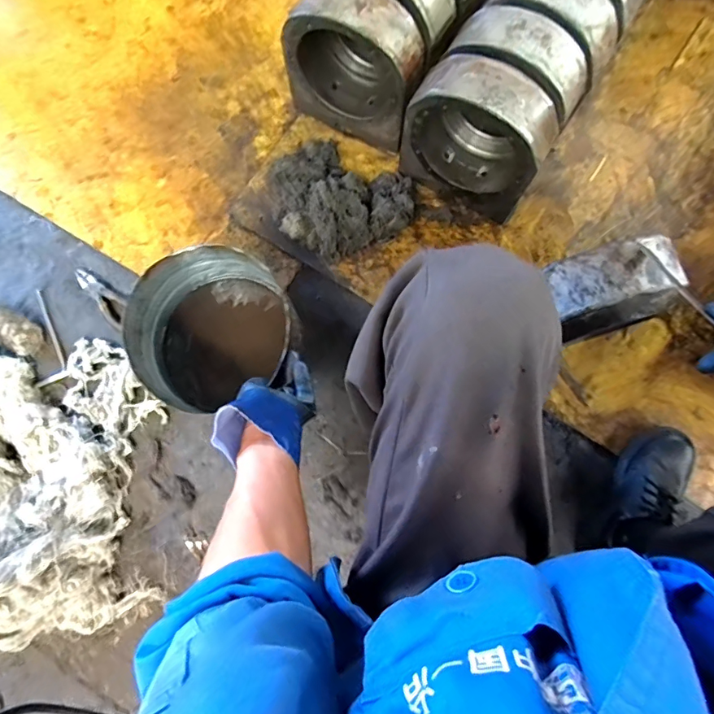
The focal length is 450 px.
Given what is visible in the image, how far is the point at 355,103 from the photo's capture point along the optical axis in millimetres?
855

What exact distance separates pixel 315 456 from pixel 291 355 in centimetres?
21.3

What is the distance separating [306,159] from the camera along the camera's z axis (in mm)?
863

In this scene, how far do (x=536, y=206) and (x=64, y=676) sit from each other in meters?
1.20

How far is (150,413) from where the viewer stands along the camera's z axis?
80.9 centimetres

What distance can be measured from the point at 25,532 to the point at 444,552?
0.70 m

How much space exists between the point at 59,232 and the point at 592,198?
1.05 metres

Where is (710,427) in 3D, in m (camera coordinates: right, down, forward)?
(0.644, 0.128, 0.827)

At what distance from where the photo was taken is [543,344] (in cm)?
31.4

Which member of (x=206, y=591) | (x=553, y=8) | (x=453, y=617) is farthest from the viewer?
(x=553, y=8)

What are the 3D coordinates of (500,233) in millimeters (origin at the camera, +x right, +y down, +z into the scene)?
(276, -237, 873)

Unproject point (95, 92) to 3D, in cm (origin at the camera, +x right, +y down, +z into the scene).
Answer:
(-54.1, -54.8, 93.9)

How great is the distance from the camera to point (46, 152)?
2.991 ft

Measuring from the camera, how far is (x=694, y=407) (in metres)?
0.83

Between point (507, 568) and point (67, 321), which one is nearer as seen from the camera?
point (507, 568)

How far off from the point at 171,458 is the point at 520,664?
0.73 meters

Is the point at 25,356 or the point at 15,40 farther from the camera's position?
the point at 15,40

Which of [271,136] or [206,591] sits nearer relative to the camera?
[206,591]

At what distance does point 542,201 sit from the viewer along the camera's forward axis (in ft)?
2.93

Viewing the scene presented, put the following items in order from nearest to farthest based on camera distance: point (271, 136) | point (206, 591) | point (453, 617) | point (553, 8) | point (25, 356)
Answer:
1. point (453, 617)
2. point (206, 591)
3. point (553, 8)
4. point (25, 356)
5. point (271, 136)

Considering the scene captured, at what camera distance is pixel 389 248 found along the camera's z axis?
86.7 cm

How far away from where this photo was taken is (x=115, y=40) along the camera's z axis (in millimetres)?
967

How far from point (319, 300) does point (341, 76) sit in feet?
1.47
